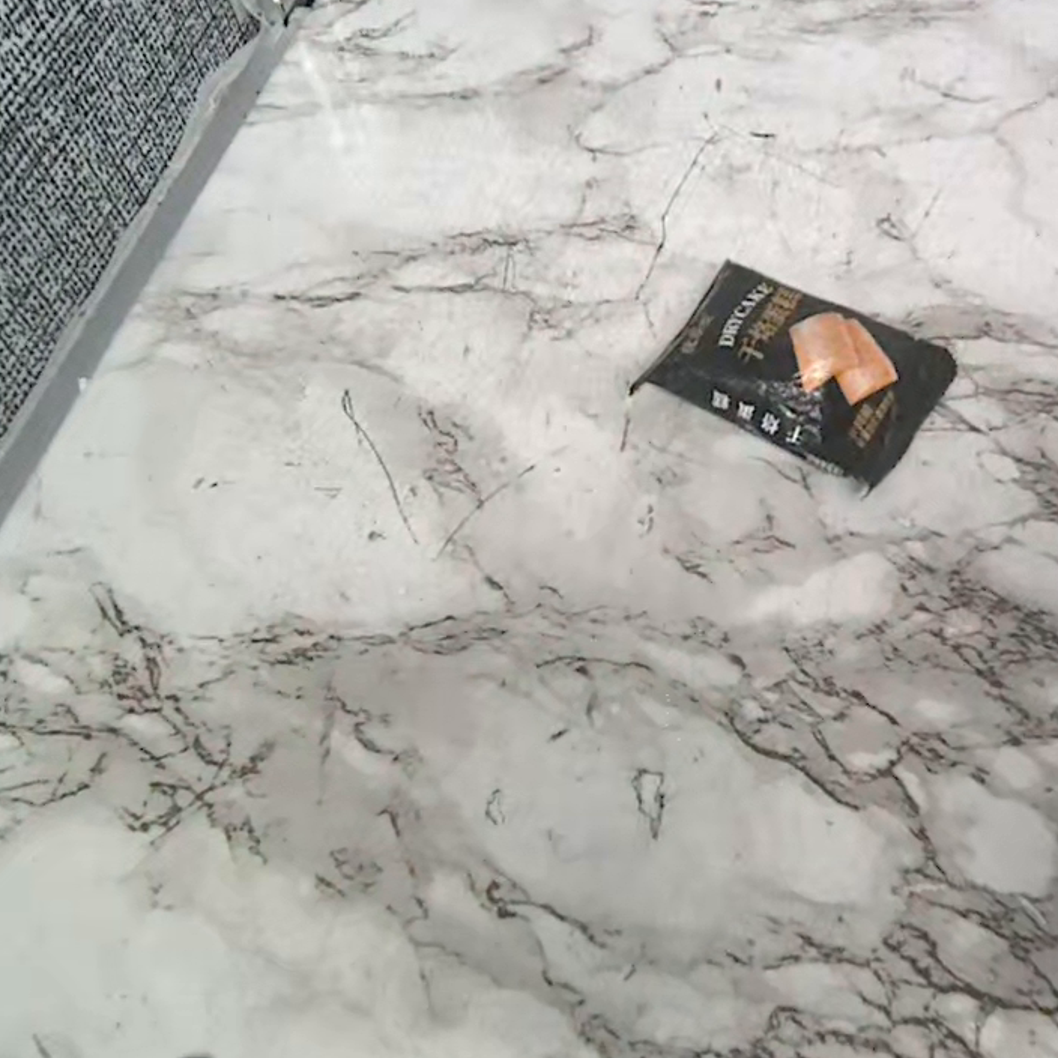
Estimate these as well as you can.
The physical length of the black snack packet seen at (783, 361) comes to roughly seven centimetres.
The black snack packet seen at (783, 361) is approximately four centimetres in width.
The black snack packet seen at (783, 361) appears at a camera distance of twenty-eight centimetres.
